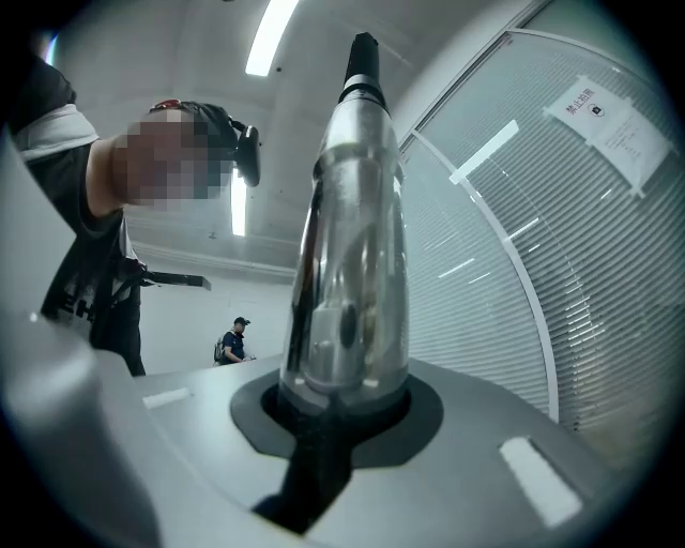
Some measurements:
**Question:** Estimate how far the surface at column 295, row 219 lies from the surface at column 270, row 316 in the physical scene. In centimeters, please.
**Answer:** 185.3 cm

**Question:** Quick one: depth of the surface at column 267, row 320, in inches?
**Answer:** 105.2 in

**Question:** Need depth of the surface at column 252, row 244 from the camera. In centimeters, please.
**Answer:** 298.6 cm

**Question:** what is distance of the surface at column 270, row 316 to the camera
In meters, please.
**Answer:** 2.736 m

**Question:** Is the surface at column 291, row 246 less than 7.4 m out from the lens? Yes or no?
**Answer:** yes

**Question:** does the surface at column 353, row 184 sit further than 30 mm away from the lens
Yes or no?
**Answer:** yes

